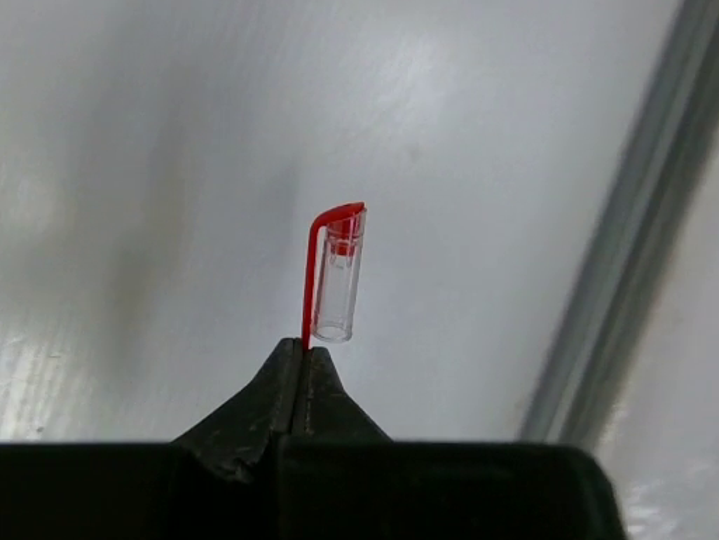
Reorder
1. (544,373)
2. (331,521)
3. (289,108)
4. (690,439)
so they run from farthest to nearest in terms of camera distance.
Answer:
(690,439), (544,373), (289,108), (331,521)

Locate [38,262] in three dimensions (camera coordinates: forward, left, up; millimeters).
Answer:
(180, 109, 2)

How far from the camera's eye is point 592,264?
0.936ft

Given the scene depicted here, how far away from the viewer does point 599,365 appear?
30.0 centimetres

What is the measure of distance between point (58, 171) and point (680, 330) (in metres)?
0.315

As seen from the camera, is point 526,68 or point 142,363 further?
point 526,68

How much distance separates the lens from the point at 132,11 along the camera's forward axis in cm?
18.2

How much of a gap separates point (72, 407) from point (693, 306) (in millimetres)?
314

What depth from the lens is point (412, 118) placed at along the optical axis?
230mm

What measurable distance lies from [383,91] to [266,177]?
0.193 ft

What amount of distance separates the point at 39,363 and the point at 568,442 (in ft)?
0.853

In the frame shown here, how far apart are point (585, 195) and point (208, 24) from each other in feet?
0.621

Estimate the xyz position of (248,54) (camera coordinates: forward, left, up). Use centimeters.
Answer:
(19.9, 4.0, 7.8)

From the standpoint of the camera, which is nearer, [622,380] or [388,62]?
[388,62]

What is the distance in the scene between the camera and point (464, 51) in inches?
9.28

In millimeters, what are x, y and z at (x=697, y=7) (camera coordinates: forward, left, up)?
(290, -169, 131)

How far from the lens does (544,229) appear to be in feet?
0.879

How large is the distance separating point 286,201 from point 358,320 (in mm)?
59

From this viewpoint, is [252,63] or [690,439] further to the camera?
[690,439]

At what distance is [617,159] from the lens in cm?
28.1

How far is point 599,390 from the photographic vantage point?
0.993 ft

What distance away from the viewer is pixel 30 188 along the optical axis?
0.176m

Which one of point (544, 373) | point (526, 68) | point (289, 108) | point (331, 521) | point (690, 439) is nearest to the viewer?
point (331, 521)
